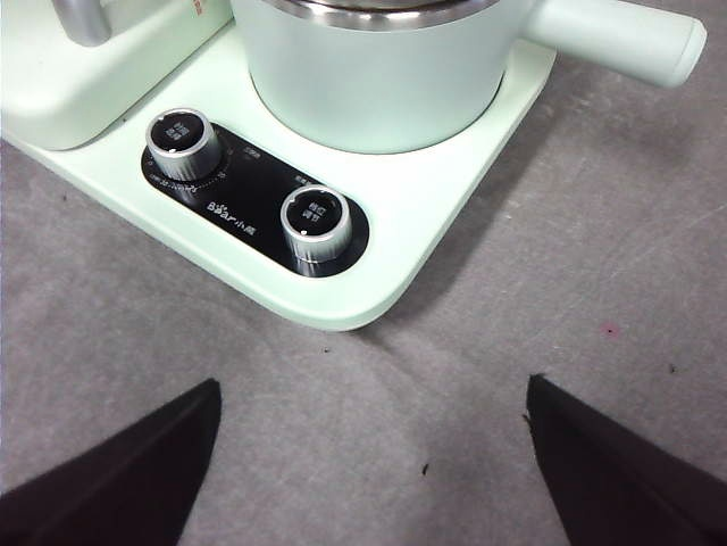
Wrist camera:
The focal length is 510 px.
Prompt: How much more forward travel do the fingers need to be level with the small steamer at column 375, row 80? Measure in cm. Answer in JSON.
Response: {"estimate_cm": 14.8}

